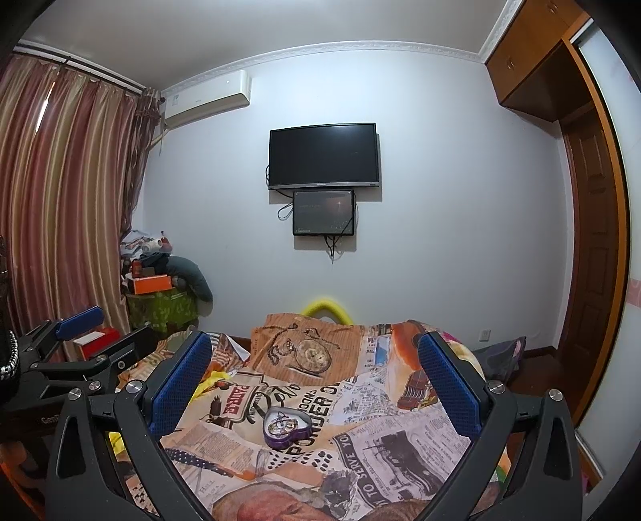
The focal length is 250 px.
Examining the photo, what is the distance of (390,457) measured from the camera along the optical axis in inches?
12.32

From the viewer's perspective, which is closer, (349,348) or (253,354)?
(253,354)

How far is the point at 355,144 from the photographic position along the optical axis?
1449 millimetres

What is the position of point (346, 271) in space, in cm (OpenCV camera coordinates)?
(22.8, 4.0, 163.0)

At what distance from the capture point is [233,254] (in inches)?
70.04

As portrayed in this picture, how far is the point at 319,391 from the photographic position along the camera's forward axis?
55.9 cm

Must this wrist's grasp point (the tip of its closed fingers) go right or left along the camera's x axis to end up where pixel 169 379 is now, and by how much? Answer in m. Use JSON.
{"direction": "left", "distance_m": 0.058}

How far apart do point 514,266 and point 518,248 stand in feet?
0.44

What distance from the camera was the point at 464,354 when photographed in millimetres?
699

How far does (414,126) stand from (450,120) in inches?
11.83

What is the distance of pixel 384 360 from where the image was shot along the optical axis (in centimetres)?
80.9

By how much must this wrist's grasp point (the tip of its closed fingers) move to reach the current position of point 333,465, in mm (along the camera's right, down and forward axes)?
(33, 288, 173)

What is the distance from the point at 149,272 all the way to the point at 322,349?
1.34 m

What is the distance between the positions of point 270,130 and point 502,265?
1918 mm

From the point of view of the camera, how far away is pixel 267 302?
5.806ft

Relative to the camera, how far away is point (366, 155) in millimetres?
1444

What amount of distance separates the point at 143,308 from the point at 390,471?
1.81 meters

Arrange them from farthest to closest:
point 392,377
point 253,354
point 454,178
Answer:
point 454,178 → point 253,354 → point 392,377

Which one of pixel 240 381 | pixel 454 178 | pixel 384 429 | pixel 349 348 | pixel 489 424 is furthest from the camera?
pixel 454 178

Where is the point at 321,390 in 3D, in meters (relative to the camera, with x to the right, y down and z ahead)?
(0.022, 0.313, 0.562)

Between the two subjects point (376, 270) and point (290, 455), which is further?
point (376, 270)

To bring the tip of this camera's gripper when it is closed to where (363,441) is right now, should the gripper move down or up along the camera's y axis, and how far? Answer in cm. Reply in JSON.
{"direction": "down", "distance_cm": 28.2}

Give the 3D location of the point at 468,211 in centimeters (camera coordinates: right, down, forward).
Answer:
(105.7, -36.5, 140.7)

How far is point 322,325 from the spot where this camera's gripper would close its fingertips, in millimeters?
889

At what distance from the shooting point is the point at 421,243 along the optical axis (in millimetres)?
1505

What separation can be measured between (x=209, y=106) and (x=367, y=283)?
6.110 feet

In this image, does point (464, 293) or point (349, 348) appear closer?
point (349, 348)
